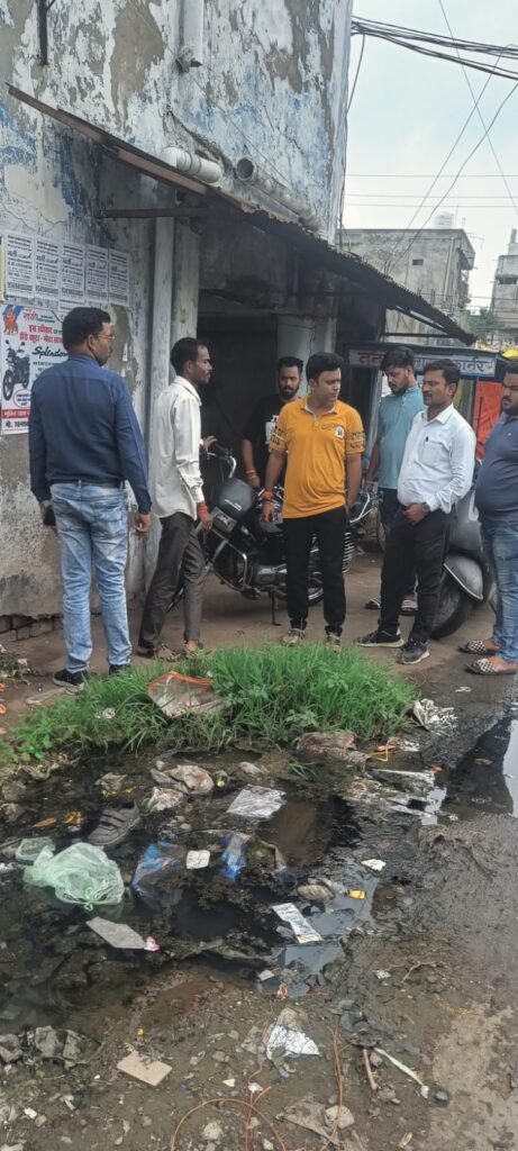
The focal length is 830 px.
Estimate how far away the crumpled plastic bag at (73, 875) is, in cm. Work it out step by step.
Edges: (24, 869), (123, 895)
Actual size across the line of sight ≈ 35.2 cm
Size in the image = √((123 - 24)² + (895 - 869)²) = 102 px
Depth = focal length · actual size / size in the image = 830 · 35.2 / 102 = 286.4 cm
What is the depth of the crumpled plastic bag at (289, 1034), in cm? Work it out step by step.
Edges: (265, 1047), (318, 1047)
Actual size across the line of sight ≈ 13.8 cm
Size in the image = 318 - 265 = 53 px
Depth = focal length · actual size / size in the image = 830 · 13.8 / 53 = 216.1 cm
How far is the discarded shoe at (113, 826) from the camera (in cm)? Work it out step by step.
Edges: (136, 804), (99, 847)
Actual size across the line of sight ≈ 22.1 cm
Size in the image = √((136 - 99)² + (847 - 804)²) = 57 px
Depth = focal length · actual size / size in the image = 830 · 22.1 / 57 = 321.8 cm
